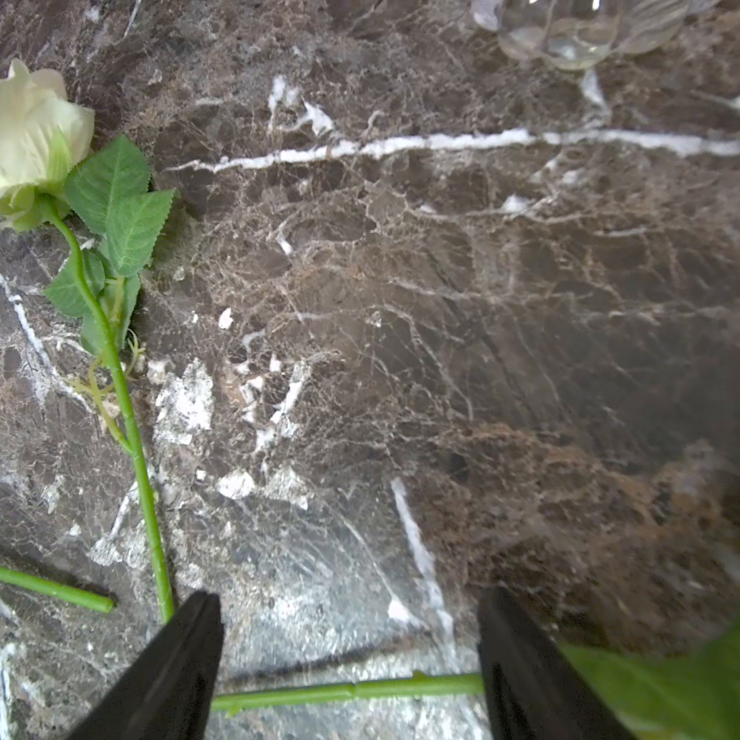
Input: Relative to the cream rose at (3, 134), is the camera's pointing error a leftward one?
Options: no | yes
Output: no
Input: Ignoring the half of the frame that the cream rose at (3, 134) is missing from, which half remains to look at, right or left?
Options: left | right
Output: left
